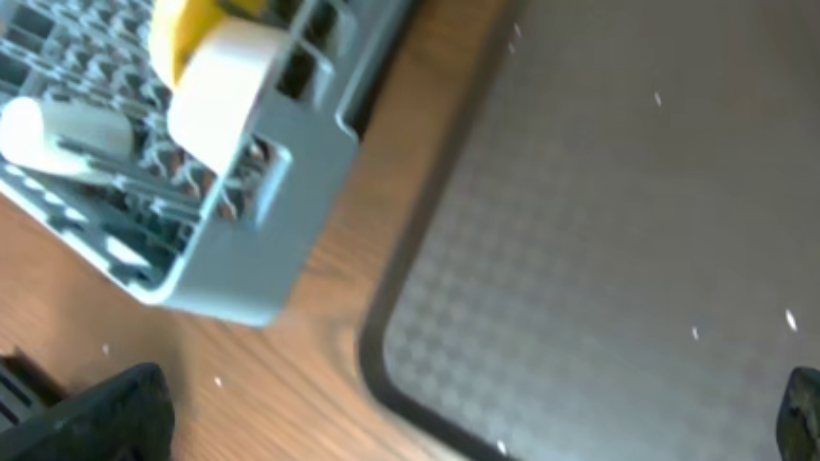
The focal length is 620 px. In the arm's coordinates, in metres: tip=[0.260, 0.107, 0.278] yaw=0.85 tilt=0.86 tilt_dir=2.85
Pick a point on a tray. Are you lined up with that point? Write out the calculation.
Tray: at (682, 236)
Spot straight below the gripper: (691, 409)
Gap right in the picture ≈ 0.005 m
Gap up in the picture ≈ 0.097 m
Picture right, in the arm's axes = (cos(yaw), sin(yaw)) = (cos(0.85), sin(0.85)) = (0.660, 0.751)
Picture up, in the arm's axes = (-sin(yaw), cos(yaw)) = (-0.751, 0.660)
Move = gap right × picture right + gap up × picture up = 0.005 × (0.660, 0.751) + 0.097 × (-0.751, 0.660) = (-0.070, 0.068) m
Goal = tip + move = (0.260, 0.107) + (-0.070, 0.068) = (0.190, 0.175) m
Distance to move = √((-0.070)² + 0.068²) = 0.098 m
Lined up (within 0.02 m)? 0.098 ≥ 0.02, so no
